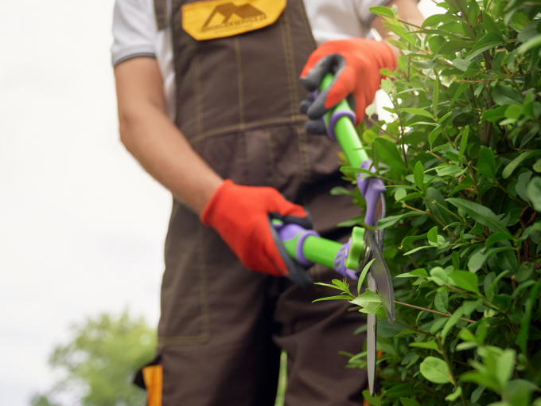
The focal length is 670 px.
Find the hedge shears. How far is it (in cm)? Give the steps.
Pixel: (359, 239)
Endpoints: (330, 74), (371, 392)
Size in the image = √((371 − 330)² + (392 − 74)²) = 321 px
Physical size ≈ 44.4 cm
Distance from the camera = focal length × physical size / size in the image = 670 × 44.4 / 321 = 92.7 cm
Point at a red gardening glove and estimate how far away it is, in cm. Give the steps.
Pixel: (254, 225)
Endpoints: (217, 189), (309, 279)
Size in the image = √((309 − 217)² + (279 − 189)²) = 129 px
Physical size ≈ 21.4 cm
Distance from the camera = focal length × physical size / size in the image = 670 × 21.4 / 129 = 111.1 cm
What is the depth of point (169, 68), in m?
1.331
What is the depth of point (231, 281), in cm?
118.5
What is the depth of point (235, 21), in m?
1.274
